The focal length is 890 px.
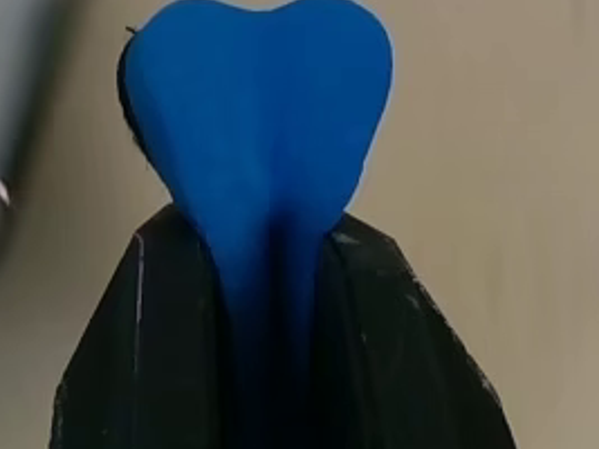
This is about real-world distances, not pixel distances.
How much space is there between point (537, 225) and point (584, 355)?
3.3 centimetres

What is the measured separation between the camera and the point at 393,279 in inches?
4.05

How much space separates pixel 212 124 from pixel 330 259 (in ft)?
0.070

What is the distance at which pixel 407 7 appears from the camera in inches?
8.99

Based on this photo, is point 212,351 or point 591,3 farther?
point 591,3

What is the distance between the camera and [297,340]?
0.109 meters

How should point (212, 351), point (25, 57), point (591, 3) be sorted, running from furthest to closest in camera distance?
1. point (591, 3)
2. point (25, 57)
3. point (212, 351)

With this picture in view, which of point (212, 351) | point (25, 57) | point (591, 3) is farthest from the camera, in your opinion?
point (591, 3)

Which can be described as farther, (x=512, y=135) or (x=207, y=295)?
(x=512, y=135)

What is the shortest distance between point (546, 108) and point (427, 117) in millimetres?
32

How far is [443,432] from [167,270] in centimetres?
3.5

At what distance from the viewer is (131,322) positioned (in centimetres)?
9.3

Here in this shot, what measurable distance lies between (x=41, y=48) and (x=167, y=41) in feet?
0.269

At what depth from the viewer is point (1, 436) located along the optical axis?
0.604ft

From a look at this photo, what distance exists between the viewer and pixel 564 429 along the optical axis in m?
0.221

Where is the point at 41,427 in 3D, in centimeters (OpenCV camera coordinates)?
(-5.5, 4.4, 18.7)

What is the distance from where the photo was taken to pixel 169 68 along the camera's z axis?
0.104 m

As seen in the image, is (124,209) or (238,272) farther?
(124,209)

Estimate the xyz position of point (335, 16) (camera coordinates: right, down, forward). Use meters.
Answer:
(0.004, -0.026, 0.110)

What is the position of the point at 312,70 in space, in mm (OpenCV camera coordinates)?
(1, -19, 109)

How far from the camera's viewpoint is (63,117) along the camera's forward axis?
20.0 centimetres

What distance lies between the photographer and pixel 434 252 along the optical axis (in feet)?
0.721
